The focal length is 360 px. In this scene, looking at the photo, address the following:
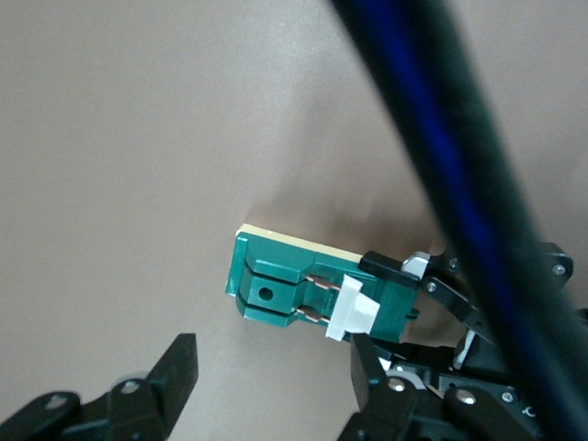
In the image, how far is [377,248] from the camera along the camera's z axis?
24.0cm

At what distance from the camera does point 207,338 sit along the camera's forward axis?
0.914 feet

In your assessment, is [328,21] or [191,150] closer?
[328,21]

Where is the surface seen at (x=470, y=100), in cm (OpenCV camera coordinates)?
(10.0, -7.0, 20.2)

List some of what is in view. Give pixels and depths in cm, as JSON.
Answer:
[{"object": "white block", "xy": [354, 310], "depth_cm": 20.7}]

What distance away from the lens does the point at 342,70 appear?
210mm

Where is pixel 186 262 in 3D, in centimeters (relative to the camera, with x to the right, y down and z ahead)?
(-8.1, 3.0, 26.0)

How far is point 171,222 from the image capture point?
252 millimetres

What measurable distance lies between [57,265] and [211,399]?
0.537 ft

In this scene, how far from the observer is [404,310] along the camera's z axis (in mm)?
220

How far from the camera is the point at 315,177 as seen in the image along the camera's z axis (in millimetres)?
231

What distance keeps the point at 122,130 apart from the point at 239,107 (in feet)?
0.269

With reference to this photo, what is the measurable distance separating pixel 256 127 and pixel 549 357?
0.203m

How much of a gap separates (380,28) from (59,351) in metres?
0.347

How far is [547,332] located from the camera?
173 mm

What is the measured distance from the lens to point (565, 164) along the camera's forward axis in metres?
0.211

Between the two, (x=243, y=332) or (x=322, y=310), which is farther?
(x=243, y=332)
